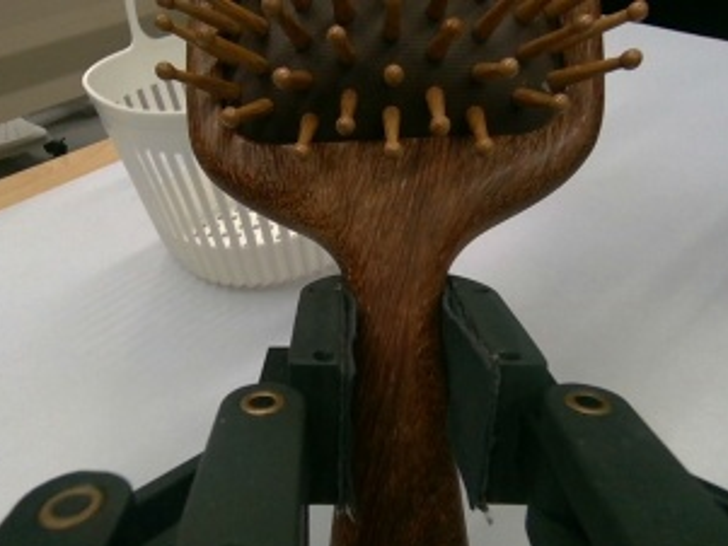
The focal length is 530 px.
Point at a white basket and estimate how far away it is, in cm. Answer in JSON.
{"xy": [240, 250], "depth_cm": 25.0}
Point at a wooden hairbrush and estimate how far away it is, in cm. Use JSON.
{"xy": [395, 117], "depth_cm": 8.3}
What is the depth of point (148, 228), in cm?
32.4
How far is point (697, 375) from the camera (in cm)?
20.8
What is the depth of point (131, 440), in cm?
21.4
